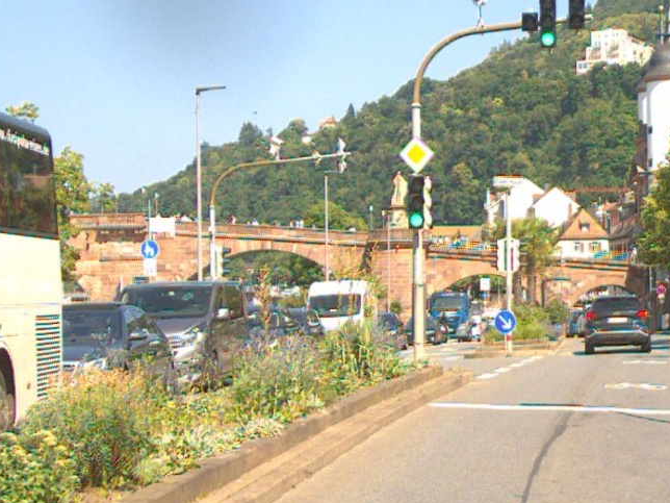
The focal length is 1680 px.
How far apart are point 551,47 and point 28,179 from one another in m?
10.6

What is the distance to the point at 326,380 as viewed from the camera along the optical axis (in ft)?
58.2

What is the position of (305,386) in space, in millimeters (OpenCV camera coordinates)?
(-294, 1313, 17221)

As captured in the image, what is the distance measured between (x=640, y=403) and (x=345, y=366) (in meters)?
4.08

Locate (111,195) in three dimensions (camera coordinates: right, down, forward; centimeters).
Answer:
(-522, -126, 4021)

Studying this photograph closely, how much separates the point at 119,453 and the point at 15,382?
5.96 metres

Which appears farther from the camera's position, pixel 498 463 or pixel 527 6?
pixel 527 6

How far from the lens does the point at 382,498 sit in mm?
12289

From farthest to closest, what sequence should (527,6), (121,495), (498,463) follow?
(527,6)
(498,463)
(121,495)

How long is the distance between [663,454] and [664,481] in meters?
2.32

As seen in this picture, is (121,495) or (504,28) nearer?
(121,495)

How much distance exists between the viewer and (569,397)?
899 inches

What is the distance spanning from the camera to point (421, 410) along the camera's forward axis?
20560mm

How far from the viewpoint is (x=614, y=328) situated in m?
43.1

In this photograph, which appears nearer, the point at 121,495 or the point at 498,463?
the point at 121,495

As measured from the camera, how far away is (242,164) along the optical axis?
48551 millimetres

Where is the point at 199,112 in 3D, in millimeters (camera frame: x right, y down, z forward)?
(-3718, -3646, 47003)

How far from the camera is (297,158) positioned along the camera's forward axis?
159ft

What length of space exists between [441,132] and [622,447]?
38.6ft

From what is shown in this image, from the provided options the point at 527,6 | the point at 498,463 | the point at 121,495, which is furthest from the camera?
the point at 527,6

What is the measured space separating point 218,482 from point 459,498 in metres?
1.78

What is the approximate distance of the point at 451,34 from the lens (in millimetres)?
27258

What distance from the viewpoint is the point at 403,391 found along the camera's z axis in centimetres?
2194
